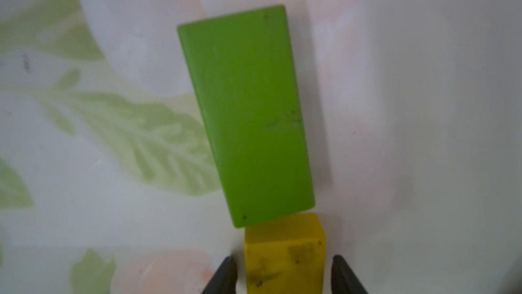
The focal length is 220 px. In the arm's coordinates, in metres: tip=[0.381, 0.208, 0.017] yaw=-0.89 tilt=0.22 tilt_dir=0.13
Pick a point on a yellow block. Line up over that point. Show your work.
Yellow block: pixel (284, 274)
Spot straight below the gripper: (284, 265)
Error right in the picture ≈ -0.001 m
Error up in the picture ≈ 0.003 m
Picture right, in the arm's axes = (cos(yaw), sin(yaw)) = (cos(-0.89), sin(-0.89)) = (0.629, -0.777)
Picture up, in the arm's axes = (-sin(yaw), cos(yaw)) = (0.777, 0.629)
Move = error right * picture right + error up * picture up = -0.001 * (0.629, -0.777) + 0.003 * (0.777, 0.629) = (0.002, 0.003) m
New position = tip + move = (0.381, 0.208) + (0.002, 0.003) = (0.383, 0.211) m
Distance to move = sqrt(0.002^2 + 0.003^2) = 0.004 m
Lined up already (within 0.02 m)? 0.004 < 0.02, so yes
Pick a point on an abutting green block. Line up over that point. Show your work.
Abutting green block: pixel (246, 117)
Spot straight below the gripper: (284, 265)
Error right in the picture ≈ -0.014 m
Error up in the picture ≈ 0.061 m
Picture right, in the arm's axes = (cos(yaw), sin(yaw)) = (cos(-0.89), sin(-0.89)) = (0.629, -0.777)
Picture up, in the arm's axes = (-sin(yaw), cos(yaw)) = (0.777, 0.629)
Move = error right * picture right + error up * picture up = -0.014 * (0.629, -0.777) + 0.061 * (0.777, 0.629) = (0.039, 0.049) m
New position = tip + move = (0.381, 0.208) + (0.039, 0.049) = (0.420, 0.257) m
Distance to move = sqrt(0.039^2 + 0.049^2) = 0.063 m
Lined up already (within 0.02 m)? 0.063 >= 0.02, so no
